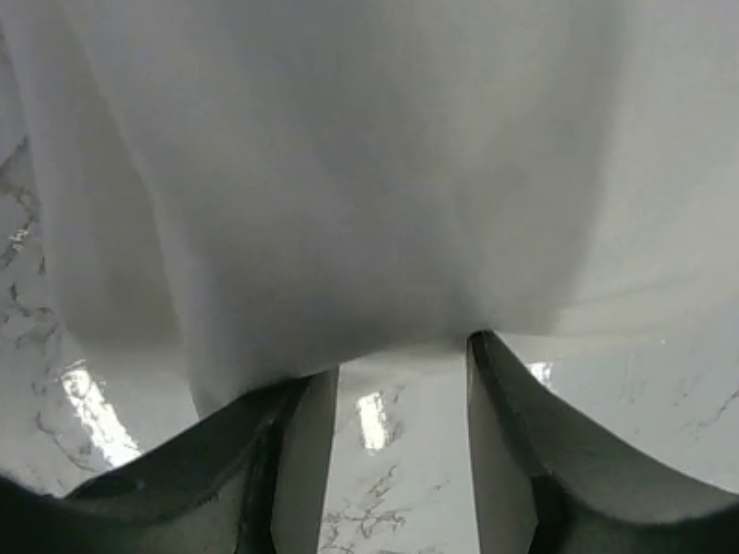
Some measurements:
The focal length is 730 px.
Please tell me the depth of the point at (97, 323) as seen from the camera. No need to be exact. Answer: The distance from the camera to the point at (97, 323) is 138 mm.
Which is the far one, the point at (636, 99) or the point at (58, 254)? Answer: Comparing the point at (58, 254) and the point at (636, 99), the more distant object is the point at (636, 99).
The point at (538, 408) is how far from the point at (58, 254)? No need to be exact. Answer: In the real scene, the point at (58, 254) and the point at (538, 408) are separated by 85 mm, point to point.
